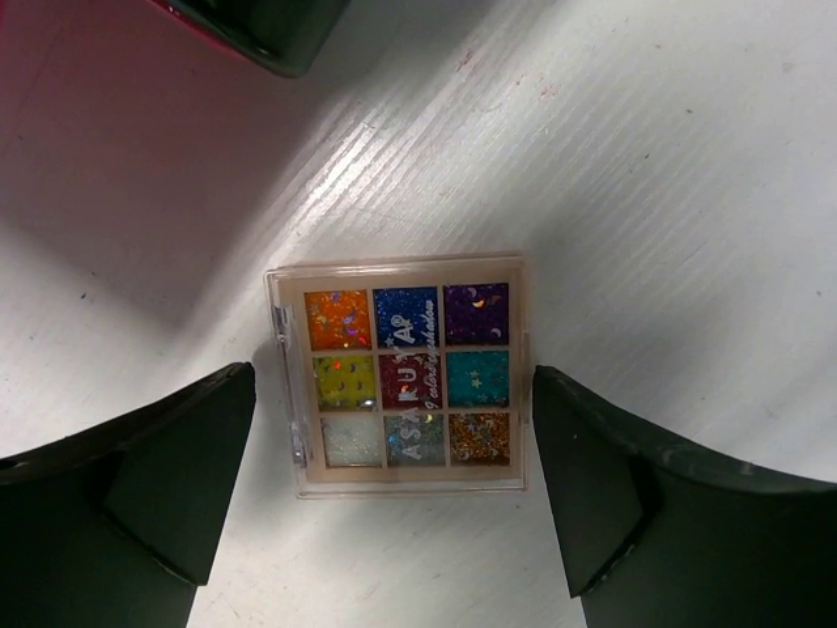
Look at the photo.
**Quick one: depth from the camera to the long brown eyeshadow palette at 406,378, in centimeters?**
The depth is 15.2 cm.

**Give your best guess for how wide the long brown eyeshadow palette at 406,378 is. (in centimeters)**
That'd be about 7.3 cm.

